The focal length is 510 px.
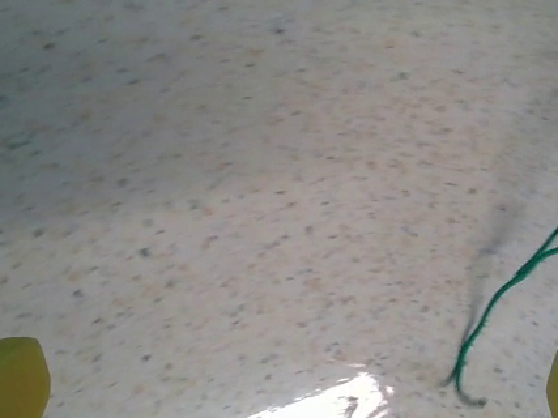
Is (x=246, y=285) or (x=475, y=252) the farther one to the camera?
(x=475, y=252)

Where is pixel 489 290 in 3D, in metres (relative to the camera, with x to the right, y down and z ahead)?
(0.115, 0.044, 0.276)

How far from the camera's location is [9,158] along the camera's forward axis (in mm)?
181

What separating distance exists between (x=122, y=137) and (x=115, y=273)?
5.2 centimetres

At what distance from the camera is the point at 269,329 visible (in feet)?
0.723

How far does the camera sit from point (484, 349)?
0.272m

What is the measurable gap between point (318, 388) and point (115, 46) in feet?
0.551

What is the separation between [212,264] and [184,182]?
1.40 inches

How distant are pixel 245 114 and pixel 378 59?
8.0 cm

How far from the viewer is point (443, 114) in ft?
0.882

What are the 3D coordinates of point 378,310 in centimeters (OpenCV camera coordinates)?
(4.7, 4.8, 24.5)

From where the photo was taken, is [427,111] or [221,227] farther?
[427,111]

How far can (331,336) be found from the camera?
0.765 ft

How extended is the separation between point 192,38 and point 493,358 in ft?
0.736

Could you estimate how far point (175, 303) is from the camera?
8.03 inches

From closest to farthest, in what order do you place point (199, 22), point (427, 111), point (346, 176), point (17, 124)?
1. point (17, 124)
2. point (199, 22)
3. point (346, 176)
4. point (427, 111)

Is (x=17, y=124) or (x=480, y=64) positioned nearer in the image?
(x=17, y=124)

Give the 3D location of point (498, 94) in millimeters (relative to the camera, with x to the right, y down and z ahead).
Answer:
(127, -66, 288)

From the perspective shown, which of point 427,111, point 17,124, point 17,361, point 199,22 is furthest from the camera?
point 427,111

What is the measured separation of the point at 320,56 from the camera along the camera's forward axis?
238 millimetres

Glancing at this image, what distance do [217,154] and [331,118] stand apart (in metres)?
0.060

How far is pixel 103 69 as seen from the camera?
7.71 inches

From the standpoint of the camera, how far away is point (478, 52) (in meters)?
0.283
